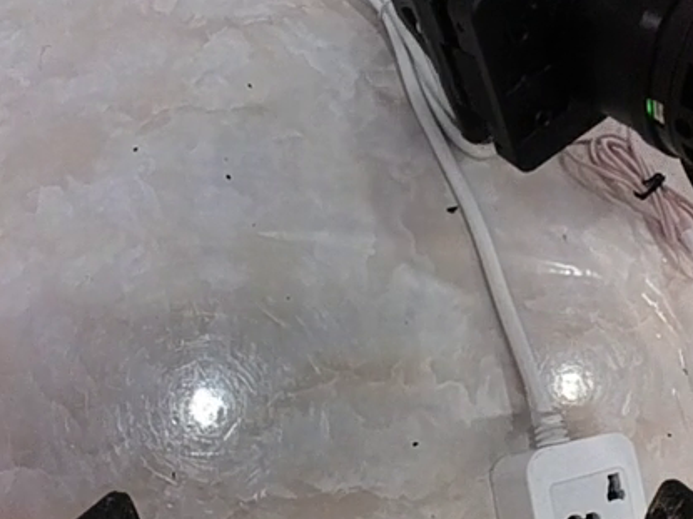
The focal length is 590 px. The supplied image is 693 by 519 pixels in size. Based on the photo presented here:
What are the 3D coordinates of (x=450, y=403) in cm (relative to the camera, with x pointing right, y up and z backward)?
(4.1, -5.7, -22.7)

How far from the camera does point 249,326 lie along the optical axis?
22.7 centimetres

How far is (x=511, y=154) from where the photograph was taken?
0.594ft

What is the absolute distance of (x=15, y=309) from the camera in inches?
8.32

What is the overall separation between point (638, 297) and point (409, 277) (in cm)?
11.7

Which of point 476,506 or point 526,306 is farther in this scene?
point 526,306

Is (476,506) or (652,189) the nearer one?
(476,506)

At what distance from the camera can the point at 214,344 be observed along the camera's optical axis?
22.1 centimetres

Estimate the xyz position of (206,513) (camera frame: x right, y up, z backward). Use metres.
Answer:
(-0.051, -0.090, -0.194)

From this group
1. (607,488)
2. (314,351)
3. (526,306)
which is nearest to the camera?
(607,488)

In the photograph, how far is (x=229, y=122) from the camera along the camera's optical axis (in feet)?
0.87

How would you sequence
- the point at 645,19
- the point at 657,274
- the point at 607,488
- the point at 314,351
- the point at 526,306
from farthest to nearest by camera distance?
the point at 657,274 → the point at 526,306 → the point at 314,351 → the point at 607,488 → the point at 645,19

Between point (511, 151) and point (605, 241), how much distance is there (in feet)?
0.41

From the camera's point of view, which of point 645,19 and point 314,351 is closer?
point 645,19

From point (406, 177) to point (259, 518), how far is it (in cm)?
16.0

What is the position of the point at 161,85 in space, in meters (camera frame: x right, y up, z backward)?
(-0.090, 0.083, -0.267)

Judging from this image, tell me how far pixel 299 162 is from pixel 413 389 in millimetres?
111

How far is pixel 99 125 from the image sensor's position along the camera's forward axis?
252mm

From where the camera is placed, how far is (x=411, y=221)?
25.9 cm

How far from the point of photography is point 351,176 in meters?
0.26

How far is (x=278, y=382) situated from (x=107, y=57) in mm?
182

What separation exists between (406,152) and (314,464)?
148mm

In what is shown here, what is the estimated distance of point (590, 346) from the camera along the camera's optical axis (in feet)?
0.81
